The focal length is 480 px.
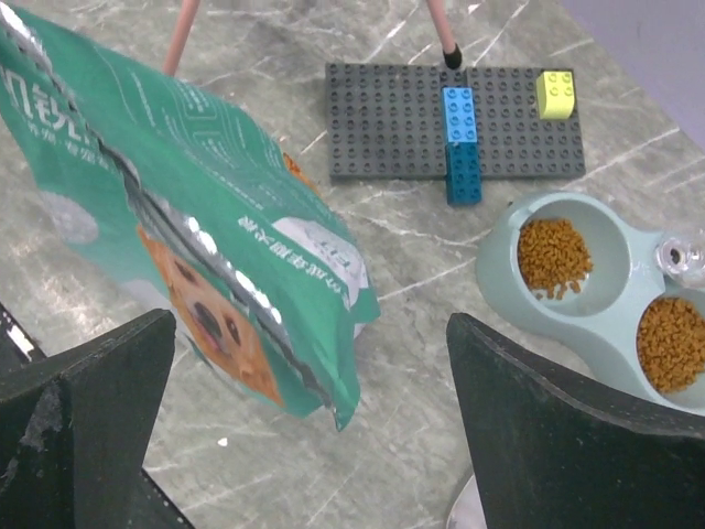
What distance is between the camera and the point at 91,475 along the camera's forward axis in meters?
0.10

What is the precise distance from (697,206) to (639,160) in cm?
8.8

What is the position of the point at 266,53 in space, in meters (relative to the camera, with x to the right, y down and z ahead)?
(-0.099, -0.239, 0.533)

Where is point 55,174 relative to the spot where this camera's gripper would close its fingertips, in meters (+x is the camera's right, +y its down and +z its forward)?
(-0.132, -0.062, 0.077)

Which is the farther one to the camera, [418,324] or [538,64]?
[538,64]

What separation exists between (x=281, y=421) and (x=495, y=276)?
26.5cm

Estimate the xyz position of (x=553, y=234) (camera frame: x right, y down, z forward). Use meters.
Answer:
(0.219, -0.033, 0.534)

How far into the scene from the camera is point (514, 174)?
535 millimetres

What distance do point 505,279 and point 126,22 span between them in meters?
0.50

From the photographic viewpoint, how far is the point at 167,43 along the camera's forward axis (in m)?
0.52

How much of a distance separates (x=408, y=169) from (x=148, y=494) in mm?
419

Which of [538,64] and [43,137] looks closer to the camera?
[43,137]

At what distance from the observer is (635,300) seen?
0.50 m

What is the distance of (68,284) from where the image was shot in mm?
468

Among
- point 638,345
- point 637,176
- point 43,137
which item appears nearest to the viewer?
point 43,137

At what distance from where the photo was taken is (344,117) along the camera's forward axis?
0.52 m

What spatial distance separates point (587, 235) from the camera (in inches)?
21.17

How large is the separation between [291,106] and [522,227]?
288mm

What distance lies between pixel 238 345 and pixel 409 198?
35.1 centimetres

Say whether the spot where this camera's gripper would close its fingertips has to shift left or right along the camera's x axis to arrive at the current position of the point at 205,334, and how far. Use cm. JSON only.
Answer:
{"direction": "left", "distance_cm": 7.1}

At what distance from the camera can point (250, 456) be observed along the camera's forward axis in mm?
472

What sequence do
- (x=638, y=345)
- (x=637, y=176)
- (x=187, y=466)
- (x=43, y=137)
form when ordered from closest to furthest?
(x=43, y=137)
(x=187, y=466)
(x=638, y=345)
(x=637, y=176)

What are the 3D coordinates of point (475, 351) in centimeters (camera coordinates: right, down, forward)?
(3.1, 2.2, 12.4)

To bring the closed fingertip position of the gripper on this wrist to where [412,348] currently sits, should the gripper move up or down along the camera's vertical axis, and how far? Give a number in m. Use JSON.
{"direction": "down", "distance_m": 0.071}

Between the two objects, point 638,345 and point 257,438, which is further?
point 638,345

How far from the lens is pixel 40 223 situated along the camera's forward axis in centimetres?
47.2

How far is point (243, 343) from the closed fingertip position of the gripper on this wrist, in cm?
7.3
